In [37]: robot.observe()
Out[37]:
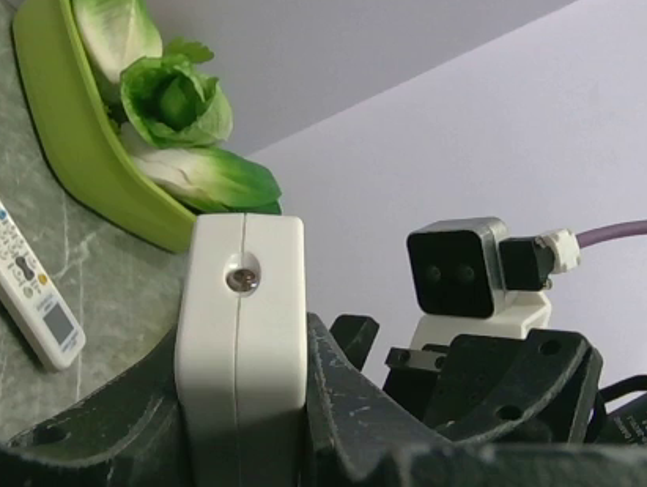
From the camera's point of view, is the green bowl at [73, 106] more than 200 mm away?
Yes

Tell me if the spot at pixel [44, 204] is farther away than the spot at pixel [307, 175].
No

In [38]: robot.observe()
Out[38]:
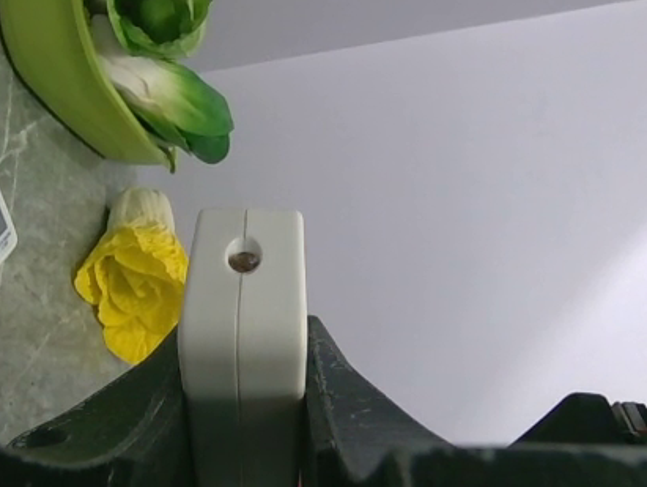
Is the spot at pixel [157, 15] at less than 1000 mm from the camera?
Yes

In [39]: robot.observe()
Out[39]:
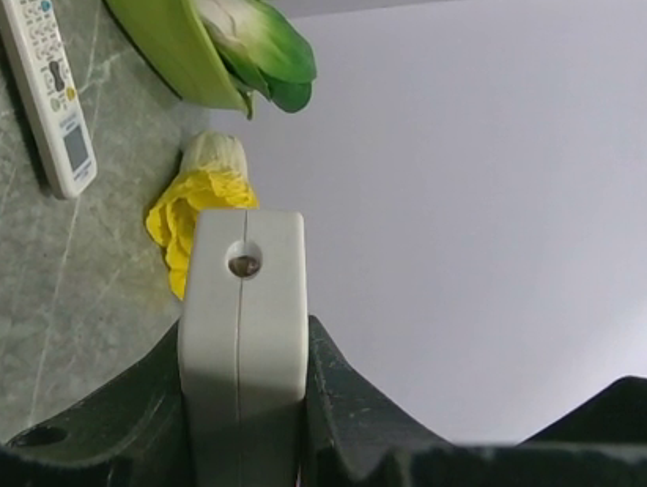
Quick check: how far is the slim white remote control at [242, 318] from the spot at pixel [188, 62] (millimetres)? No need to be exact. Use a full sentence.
The spot at pixel [188, 62] lies at a distance from the slim white remote control at [242, 318] of about 525 mm.

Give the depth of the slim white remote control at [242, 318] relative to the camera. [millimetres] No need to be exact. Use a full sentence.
The depth of the slim white remote control at [242, 318] is 100 mm.

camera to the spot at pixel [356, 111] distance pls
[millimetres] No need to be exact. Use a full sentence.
The estimated depth of the spot at pixel [356, 111] from the camera is 918 mm.

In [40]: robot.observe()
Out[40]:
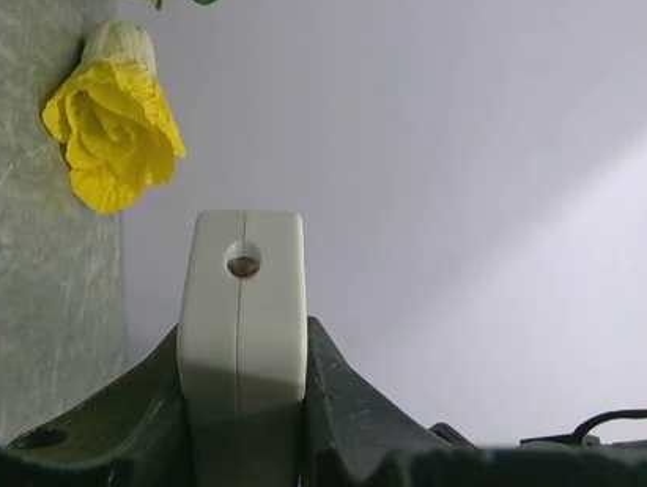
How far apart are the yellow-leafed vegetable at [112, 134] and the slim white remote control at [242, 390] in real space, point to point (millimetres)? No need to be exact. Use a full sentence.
Measured in 3D, the distance from the yellow-leafed vegetable at [112, 134] to the slim white remote control at [242, 390] is 543 mm.

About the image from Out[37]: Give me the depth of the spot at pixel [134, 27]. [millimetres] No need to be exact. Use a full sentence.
The image puts the spot at pixel [134, 27] at a depth of 571 mm.

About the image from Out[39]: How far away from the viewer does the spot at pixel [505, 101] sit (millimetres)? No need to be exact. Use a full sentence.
Relative to the camera, the spot at pixel [505, 101] sits at a depth of 910 mm.

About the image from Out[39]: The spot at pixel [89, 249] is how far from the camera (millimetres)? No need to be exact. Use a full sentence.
The distance between the lens and the spot at pixel [89, 249] is 439 mm.

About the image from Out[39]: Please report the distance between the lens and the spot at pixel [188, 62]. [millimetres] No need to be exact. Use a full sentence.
The spot at pixel [188, 62] lies at roughly 578 mm from the camera.

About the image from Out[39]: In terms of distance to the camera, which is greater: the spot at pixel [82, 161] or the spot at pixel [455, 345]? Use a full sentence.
Of the pair the spot at pixel [82, 161] and the spot at pixel [455, 345], the one farther out is the spot at pixel [455, 345].

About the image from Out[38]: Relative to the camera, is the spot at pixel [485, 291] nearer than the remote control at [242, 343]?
No

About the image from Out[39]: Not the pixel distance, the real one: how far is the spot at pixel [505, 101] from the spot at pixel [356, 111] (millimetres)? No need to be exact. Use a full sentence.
The spot at pixel [356, 111] lies at a distance from the spot at pixel [505, 101] of about 215 mm.

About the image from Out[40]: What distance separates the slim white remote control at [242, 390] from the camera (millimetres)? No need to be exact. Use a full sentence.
Seen from the camera, the slim white remote control at [242, 390] lies at a depth of 92 mm.

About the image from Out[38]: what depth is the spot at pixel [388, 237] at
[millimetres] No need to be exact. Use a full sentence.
Seen from the camera, the spot at pixel [388, 237] lies at a depth of 921 mm.

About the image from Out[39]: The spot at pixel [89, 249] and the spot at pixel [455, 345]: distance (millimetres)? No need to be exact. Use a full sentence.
The distance of the spot at pixel [89, 249] from the spot at pixel [455, 345] is about 555 mm.

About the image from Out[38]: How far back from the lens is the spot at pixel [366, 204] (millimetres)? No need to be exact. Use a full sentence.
The camera sees the spot at pixel [366, 204] at a depth of 932 mm.

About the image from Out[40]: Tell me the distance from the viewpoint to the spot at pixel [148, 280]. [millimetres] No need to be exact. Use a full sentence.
The estimated depth of the spot at pixel [148, 280] from the camera is 821 mm.

